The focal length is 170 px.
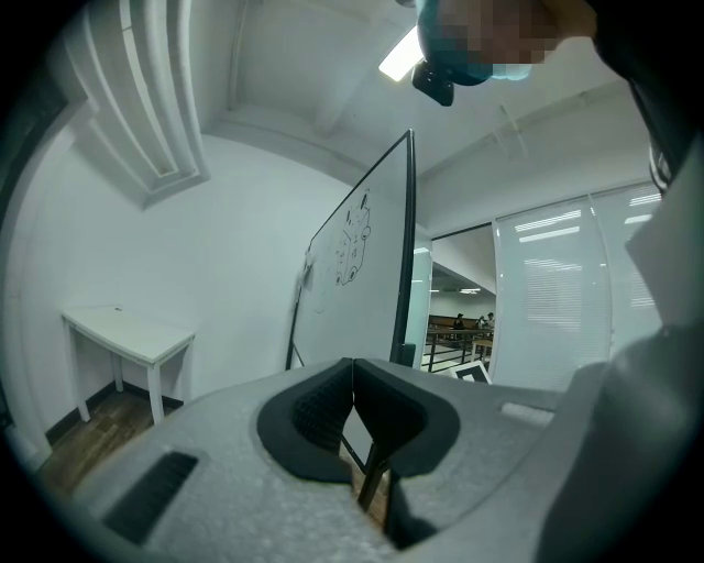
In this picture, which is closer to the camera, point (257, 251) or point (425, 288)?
point (257, 251)

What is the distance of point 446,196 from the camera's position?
2.276m

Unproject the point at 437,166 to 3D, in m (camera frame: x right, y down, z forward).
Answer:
(1.430, -1.889, 2.291)

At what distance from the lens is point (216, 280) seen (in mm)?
1123

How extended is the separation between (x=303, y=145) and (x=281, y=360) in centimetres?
240.0

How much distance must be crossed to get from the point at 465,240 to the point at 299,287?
3186 mm

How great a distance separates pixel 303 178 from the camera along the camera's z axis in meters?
1.531

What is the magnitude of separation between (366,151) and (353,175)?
57.6 centimetres

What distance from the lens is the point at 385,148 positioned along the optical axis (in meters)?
2.145

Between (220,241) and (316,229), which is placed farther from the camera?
(316,229)

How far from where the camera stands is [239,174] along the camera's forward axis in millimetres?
1233

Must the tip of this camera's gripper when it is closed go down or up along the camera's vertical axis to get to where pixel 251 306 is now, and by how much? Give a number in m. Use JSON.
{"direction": "down", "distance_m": 0.172}

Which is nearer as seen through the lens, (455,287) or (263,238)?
(263,238)

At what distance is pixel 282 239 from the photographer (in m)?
1.399

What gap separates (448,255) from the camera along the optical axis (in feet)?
8.656

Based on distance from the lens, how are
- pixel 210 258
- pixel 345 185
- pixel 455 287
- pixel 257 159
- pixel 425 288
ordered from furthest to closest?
1. pixel 455 287
2. pixel 425 288
3. pixel 345 185
4. pixel 257 159
5. pixel 210 258

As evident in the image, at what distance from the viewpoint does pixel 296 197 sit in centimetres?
148.6

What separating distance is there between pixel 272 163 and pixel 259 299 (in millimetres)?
1351

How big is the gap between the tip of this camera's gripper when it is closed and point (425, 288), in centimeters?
230.2

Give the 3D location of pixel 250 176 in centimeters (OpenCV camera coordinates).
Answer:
(-96.2, -97.4, 128.1)

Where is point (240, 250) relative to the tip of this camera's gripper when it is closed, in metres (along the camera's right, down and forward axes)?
(-0.941, -0.295, 1.119)

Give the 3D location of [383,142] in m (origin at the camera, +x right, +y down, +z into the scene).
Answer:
(0.467, -2.035, 2.036)

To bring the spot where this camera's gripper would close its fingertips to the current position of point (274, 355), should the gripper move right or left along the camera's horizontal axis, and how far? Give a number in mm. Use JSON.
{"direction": "left", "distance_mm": 677}

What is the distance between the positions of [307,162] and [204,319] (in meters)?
1.947

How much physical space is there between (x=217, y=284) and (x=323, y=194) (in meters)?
1.328

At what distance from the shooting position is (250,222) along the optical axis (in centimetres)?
127.7

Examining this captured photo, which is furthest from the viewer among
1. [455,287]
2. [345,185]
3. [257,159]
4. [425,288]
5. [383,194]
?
[455,287]
